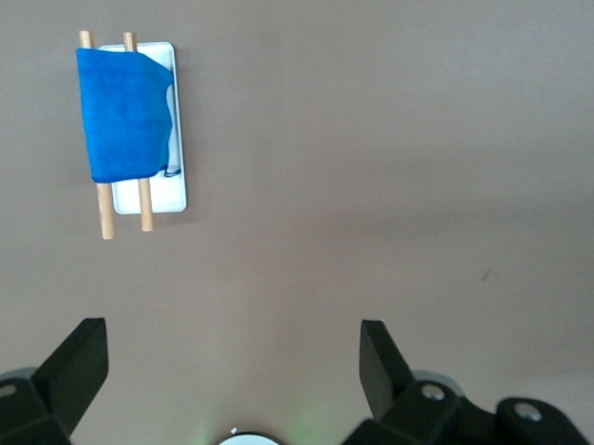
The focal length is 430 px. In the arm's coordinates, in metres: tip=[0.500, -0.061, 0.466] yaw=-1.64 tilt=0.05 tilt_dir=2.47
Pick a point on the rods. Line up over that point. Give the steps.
Rods: pixel (106, 218)
Where the gripper would land: (262, 186)
Error right in the picture ≈ -0.184 m
Error up in the picture ≈ -0.021 m
Picture right, in the arm's axes = (cos(yaw), sin(yaw)) = (cos(-1.64), sin(-1.64)) = (-0.069, -0.998)
Picture up, in the arm's axes = (-sin(yaw), cos(yaw)) = (0.998, -0.069)
Move = error right · picture right + error up · picture up = -0.184 · (-0.069, -0.998) + (-0.021) · (0.998, -0.069) = (-0.008, 0.185) m
New position = tip + move = (0.500, -0.061) + (-0.008, 0.185) = (0.492, 0.124) m
Length of the move = √((-0.008)² + 0.185²) = 0.185 m
Lined up to begin with (within 0.02 m)? 0.185 ≥ 0.02, so no
